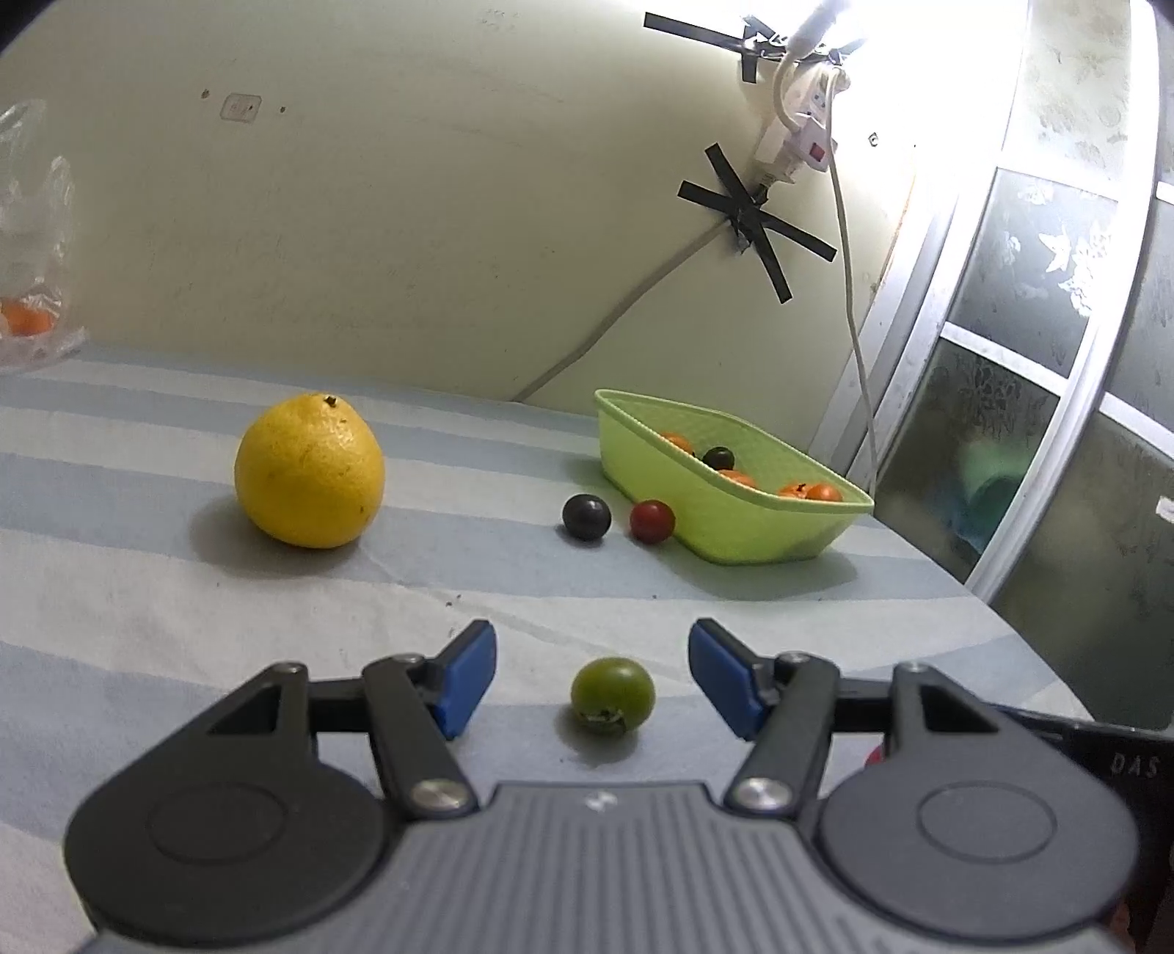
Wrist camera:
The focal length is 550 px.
Query: Compute the position of the large yellow citrus relative to the camera in inches. Axis convention: x right, y up, z forward.
Result: (-4.2, 0.4, 7.2)
